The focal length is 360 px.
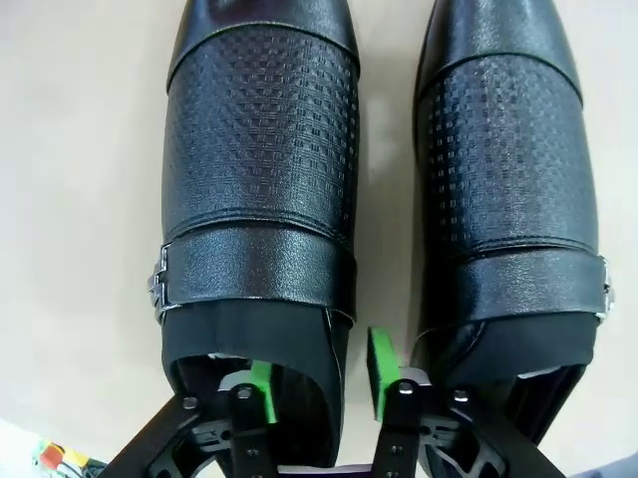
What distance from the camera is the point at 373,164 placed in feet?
0.567

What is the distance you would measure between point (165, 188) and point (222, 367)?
0.066 metres

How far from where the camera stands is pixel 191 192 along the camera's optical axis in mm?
106

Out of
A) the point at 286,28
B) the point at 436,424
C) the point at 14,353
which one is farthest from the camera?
the point at 14,353

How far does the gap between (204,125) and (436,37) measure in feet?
0.331

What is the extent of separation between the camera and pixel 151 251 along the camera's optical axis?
19.6cm

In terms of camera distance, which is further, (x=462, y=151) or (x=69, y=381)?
(x=69, y=381)

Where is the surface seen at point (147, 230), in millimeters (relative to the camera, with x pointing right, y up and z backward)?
(-98, 10, -191)

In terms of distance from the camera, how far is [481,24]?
0.367ft

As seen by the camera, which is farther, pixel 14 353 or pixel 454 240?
pixel 14 353

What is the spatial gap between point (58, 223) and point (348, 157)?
194 mm

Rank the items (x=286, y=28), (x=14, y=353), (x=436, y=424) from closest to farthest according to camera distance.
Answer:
(x=436, y=424) → (x=286, y=28) → (x=14, y=353)

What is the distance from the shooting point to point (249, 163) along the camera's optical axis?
0.352ft

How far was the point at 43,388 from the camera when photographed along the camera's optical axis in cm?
25.6

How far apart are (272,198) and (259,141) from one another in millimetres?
21

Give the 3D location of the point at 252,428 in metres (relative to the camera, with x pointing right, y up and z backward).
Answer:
(-0.018, -0.048, -0.087)

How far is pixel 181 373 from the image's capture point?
4.52 inches

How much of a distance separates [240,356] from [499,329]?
0.081 meters

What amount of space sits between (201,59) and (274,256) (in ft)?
0.261

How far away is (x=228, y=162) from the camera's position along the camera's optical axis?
0.107m

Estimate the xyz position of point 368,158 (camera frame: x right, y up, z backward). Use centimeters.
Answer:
(2.4, 4.3, -17.2)

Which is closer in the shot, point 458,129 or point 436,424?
point 436,424

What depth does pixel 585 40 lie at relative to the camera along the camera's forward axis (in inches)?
5.41
